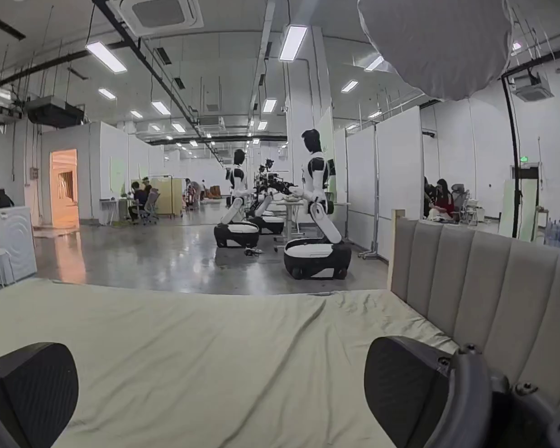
Q: How far back from the lens is point (191,21)? In m, please.
A: 2.57
Q: How far back from the lens is point (17,255)? In m, please.
A: 1.73
Q: How far back from the lens is point (25,269)? In m, please.
A: 1.85
Q: How far back from the lens is point (300,328)? In m, please.
A: 0.84
Q: How far back from the lens is point (202,310)? In m, please.
A: 0.92
Q: How far back from the lens is point (21,56)? In m, please.
A: 3.10
Q: I want to know how far point (169,440) is from the camera. In m, please.
A: 0.34
